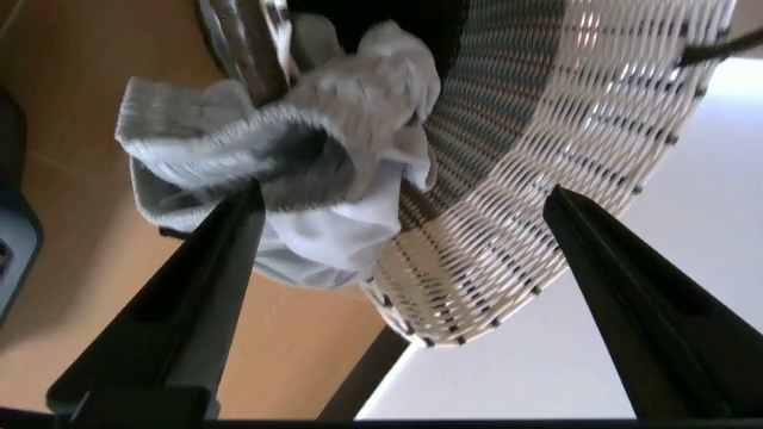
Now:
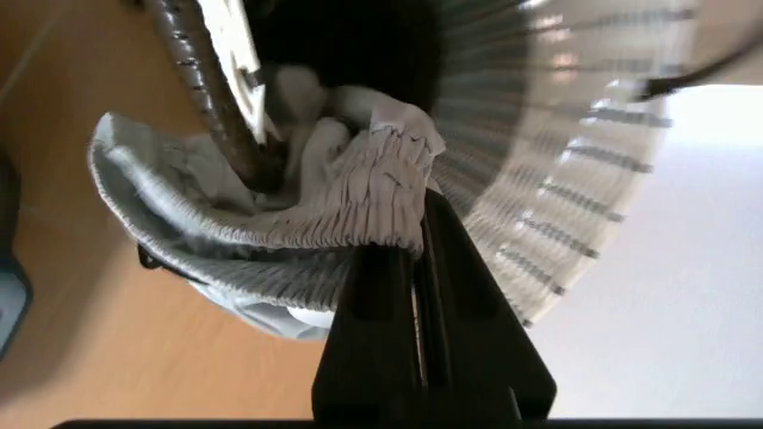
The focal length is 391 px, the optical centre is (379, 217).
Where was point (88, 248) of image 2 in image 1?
[97, 195]
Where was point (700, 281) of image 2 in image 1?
[715, 265]
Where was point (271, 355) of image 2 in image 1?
[276, 311]
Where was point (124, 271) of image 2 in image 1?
[133, 220]
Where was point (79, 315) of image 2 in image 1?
[89, 261]
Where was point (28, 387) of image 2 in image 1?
[41, 328]
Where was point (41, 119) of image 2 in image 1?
[46, 58]
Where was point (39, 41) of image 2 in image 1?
out of view
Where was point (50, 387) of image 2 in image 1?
[62, 329]
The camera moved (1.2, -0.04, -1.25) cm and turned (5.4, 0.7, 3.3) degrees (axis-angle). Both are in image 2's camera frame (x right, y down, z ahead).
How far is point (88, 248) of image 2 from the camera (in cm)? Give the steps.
Match in image 1: (97, 195)
Lens distortion: small
With the camera's turn undone = (97, 195) rotated by (-5.4, -0.7, -3.3) degrees = (90, 248)
Disparity in x = 90 − 88 = 2 px, too small to triangulate
Depth ≈ 51.5 cm
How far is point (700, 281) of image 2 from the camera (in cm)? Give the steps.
Match in image 1: (715, 265)
Lens distortion: small
With the camera's turn undone = (715, 265) rotated by (-5.4, -0.7, -3.3) degrees = (715, 283)
Disparity in x = 715 − 700 = 15 px
Pixels from centre = 715 − 379 = 336 px
Depth = (focal length × move right − pixels from centre × move ahead) ÷ disparity = (391 × 1.2 − 336 × (-1.25)) ÷ 15 = (469.2 − (-420)) ÷ 15 = 889.2 ÷ 15 = 59.3 cm
